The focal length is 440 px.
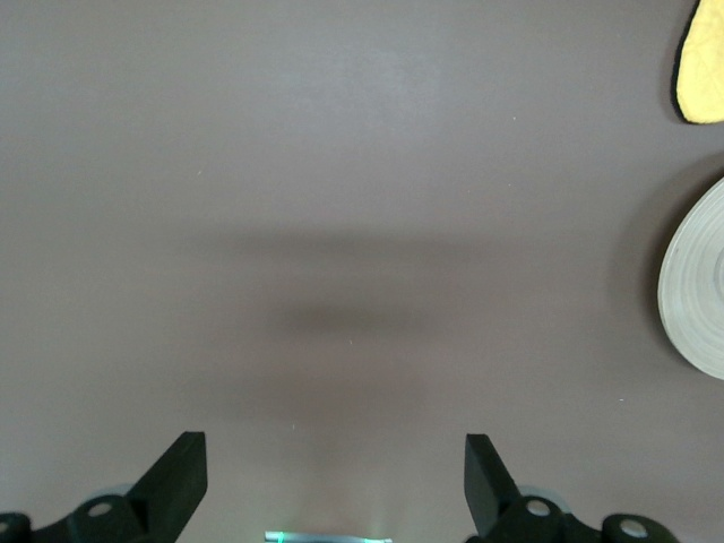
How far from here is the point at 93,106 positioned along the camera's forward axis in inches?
19.47

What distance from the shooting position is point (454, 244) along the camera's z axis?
0.543 m

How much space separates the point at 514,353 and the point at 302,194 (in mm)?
346

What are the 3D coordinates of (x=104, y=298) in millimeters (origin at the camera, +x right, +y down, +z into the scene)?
(-336, 28, 560)

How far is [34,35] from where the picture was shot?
0.474m

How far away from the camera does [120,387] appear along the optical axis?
0.597 meters

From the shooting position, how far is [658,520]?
66.8 centimetres

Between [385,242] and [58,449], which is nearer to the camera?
[385,242]

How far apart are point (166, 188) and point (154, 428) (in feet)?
1.113

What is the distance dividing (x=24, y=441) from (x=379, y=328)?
0.534 m

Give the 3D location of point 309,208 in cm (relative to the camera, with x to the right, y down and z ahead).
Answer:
(-6.8, -8.1, 52.8)

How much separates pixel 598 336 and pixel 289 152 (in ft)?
1.525

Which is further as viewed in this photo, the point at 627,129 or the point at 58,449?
the point at 58,449

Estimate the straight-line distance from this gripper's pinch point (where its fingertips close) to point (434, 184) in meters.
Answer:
0.407

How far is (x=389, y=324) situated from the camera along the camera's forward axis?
22.53 inches

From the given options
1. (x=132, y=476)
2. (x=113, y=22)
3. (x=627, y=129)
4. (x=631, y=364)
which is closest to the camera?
(x=113, y=22)

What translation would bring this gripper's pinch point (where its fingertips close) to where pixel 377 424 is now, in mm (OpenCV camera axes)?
(27, 147, 452)

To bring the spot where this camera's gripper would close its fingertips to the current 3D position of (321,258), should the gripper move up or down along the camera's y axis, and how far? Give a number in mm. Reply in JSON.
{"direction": "up", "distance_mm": 84}

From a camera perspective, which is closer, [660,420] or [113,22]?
[113,22]

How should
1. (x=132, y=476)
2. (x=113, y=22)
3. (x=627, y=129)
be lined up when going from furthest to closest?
(x=132, y=476) → (x=627, y=129) → (x=113, y=22)

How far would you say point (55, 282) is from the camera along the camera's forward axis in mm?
554

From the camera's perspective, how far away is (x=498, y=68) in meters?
0.487

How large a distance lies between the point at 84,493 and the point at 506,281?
68.4cm

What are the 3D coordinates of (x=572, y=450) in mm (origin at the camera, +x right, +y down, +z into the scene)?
(301, 253, 631)

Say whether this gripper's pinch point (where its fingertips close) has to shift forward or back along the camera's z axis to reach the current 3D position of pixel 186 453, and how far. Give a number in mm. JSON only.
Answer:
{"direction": "back", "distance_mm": 30}

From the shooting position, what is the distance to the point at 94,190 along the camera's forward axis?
20.54 inches

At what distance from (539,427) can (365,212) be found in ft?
1.287
